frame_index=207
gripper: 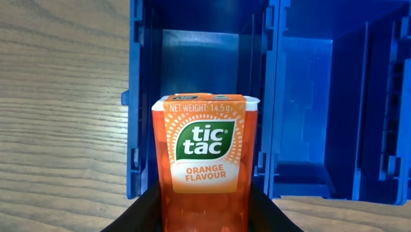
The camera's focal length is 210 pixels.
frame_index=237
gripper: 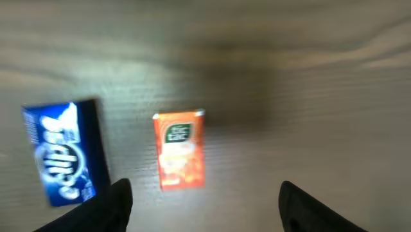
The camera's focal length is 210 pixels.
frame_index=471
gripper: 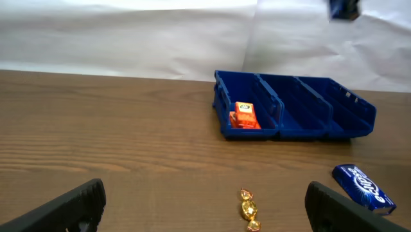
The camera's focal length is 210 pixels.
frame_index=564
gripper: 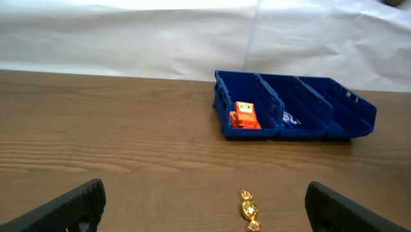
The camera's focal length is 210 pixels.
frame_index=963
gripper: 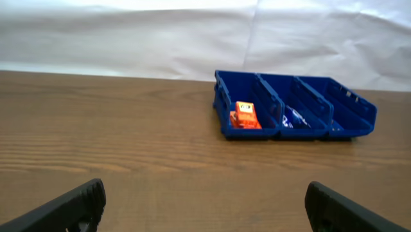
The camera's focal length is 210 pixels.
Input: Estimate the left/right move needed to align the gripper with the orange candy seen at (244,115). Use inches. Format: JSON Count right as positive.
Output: {"right_in": 2.5}
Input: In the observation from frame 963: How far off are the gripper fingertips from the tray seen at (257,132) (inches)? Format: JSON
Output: {"answer_in": 11.9}
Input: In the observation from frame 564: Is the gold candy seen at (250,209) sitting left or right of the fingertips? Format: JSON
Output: {"answer": "right"}
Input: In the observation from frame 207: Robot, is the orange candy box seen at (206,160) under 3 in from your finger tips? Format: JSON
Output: {"answer": true}
